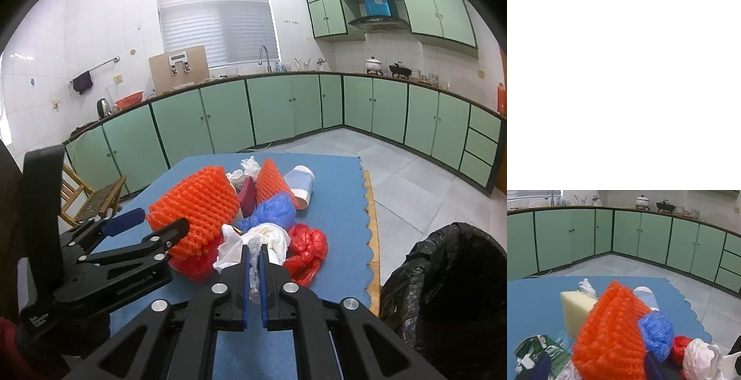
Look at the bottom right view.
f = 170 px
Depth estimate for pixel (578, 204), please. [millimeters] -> It's 2493 mm away.
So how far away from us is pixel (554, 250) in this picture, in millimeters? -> Depth: 1801 mm.
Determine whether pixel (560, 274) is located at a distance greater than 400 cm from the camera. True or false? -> False
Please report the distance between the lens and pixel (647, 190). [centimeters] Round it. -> 263 cm.
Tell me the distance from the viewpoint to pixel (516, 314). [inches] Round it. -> Roughly 12 in.
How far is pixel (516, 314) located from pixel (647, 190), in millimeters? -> 2998 mm or so.
